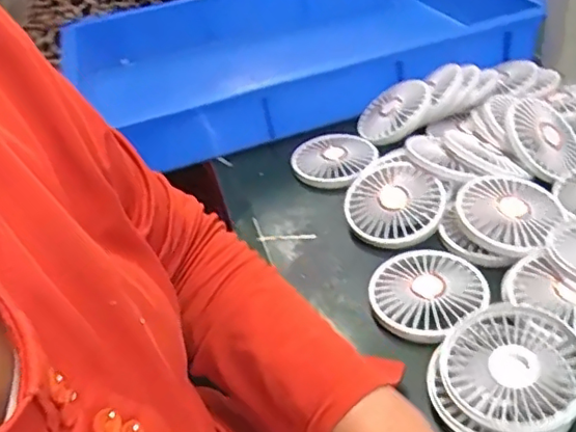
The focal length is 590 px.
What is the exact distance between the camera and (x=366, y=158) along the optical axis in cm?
60.3

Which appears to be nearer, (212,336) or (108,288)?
(108,288)

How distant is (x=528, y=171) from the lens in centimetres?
51.0

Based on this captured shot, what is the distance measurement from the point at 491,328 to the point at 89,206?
266mm

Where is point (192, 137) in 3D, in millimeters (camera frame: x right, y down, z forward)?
(-103, -85, 644)

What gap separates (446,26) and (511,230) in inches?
18.65

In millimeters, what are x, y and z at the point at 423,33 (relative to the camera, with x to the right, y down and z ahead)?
(203, -272, 863)

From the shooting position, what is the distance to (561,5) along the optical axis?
647mm

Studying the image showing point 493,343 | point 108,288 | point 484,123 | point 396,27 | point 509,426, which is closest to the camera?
point 108,288

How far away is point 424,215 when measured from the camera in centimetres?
49.8

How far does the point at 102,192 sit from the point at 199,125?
1.191ft

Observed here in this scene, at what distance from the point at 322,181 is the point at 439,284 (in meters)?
0.185

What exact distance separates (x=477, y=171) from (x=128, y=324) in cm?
35.2

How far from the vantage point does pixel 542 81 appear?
64.0cm

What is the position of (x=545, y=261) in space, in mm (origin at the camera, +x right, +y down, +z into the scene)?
(189, 33, 419)

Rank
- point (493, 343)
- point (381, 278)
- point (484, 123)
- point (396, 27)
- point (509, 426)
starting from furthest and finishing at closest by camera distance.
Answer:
point (396, 27)
point (484, 123)
point (381, 278)
point (493, 343)
point (509, 426)

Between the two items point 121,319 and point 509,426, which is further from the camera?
point 509,426

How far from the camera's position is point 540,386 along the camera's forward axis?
13.86 inches

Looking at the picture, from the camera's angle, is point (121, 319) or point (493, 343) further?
point (493, 343)

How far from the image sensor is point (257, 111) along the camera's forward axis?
63.0cm

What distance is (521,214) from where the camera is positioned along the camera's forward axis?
0.460 metres

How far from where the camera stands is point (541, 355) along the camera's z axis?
1.196ft

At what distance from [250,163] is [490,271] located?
287 mm
